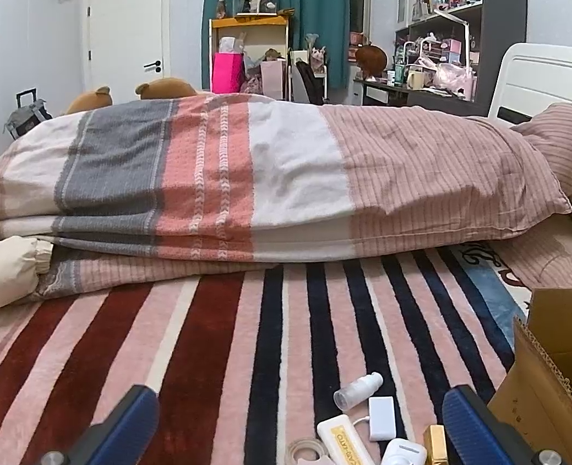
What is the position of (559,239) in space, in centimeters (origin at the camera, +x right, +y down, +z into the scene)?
(55.3, -1.2, 52.4)

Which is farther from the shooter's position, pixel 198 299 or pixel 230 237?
pixel 230 237

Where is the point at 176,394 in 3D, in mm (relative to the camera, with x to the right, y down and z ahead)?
(-125, 176, 332)

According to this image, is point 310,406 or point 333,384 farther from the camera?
point 333,384

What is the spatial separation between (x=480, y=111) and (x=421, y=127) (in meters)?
1.002

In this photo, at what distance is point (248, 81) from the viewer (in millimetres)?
2473

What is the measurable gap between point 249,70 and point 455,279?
241.3cm

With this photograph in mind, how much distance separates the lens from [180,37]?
2545 mm

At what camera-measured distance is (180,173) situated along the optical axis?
0.544 m

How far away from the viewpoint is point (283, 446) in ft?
0.924

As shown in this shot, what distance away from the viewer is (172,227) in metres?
0.512

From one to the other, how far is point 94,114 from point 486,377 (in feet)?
2.670

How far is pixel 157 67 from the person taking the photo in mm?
2668

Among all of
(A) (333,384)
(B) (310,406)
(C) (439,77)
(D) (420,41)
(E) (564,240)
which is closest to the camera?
(B) (310,406)

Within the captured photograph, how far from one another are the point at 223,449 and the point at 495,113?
1582 mm

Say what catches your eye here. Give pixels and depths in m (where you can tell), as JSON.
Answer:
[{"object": "gold bar", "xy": [436, 464], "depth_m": 0.240}, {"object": "tape roll", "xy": [305, 455], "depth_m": 0.273}, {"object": "striped blanket", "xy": [214, 356], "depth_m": 0.388}, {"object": "clear bottle", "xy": [358, 389]}, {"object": "white adapter", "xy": [382, 417], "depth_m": 0.302}, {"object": "folded striped quilt", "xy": [248, 180], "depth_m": 0.558}]

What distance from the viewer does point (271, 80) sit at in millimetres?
2380

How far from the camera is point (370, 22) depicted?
2.475m
